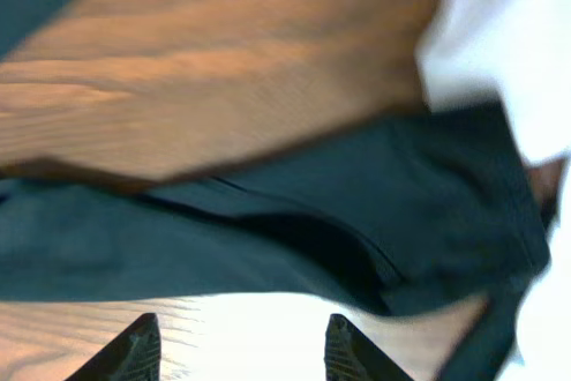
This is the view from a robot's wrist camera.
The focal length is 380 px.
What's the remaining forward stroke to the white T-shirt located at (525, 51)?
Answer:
The white T-shirt located at (525, 51): 9.8 centimeters.
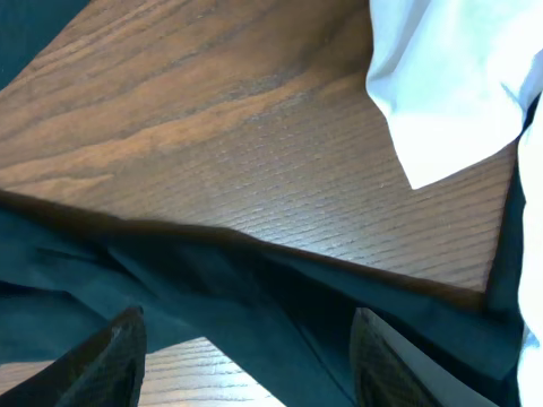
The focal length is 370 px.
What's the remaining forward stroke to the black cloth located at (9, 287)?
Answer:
The black cloth located at (9, 287): 14.6 centimeters.
